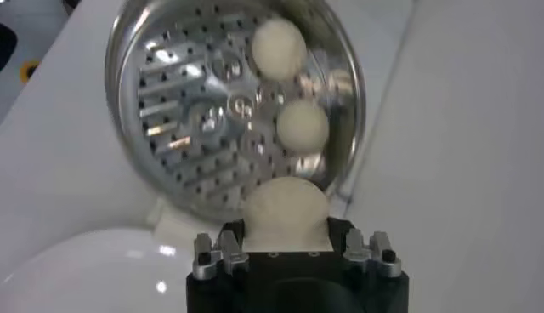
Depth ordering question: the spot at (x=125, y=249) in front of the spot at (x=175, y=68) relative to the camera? nope
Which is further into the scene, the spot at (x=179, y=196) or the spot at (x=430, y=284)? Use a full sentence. Of the spot at (x=179, y=196) and the spot at (x=430, y=284), the more remote from the camera is the spot at (x=430, y=284).
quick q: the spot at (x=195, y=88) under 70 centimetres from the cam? yep
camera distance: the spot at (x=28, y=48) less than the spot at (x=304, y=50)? nope
